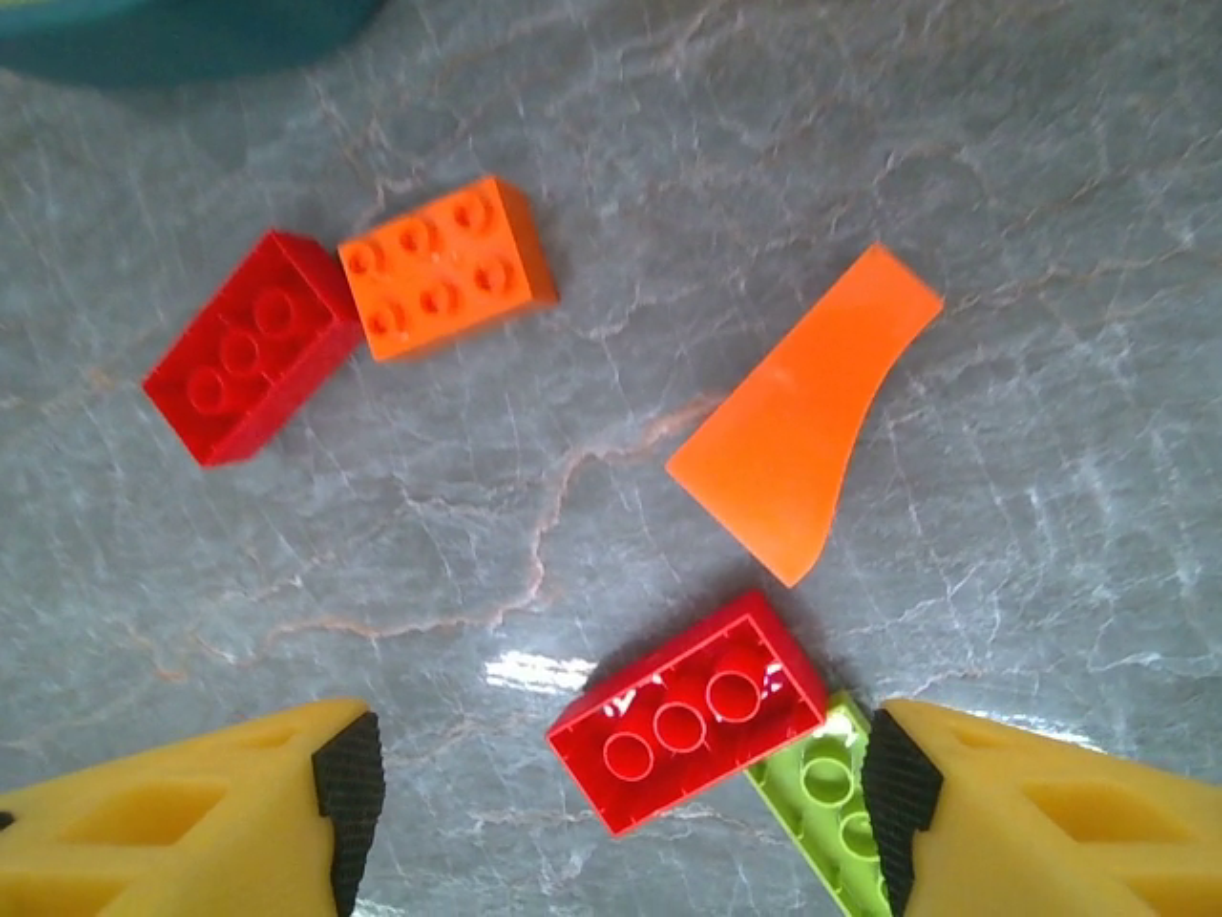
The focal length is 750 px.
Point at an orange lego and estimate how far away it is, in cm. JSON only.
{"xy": [461, 262], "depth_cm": 18.5}
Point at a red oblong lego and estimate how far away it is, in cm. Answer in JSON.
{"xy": [732, 688], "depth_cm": 18.0}
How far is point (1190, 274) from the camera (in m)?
0.16
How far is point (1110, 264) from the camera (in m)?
0.16
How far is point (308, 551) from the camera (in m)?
0.23
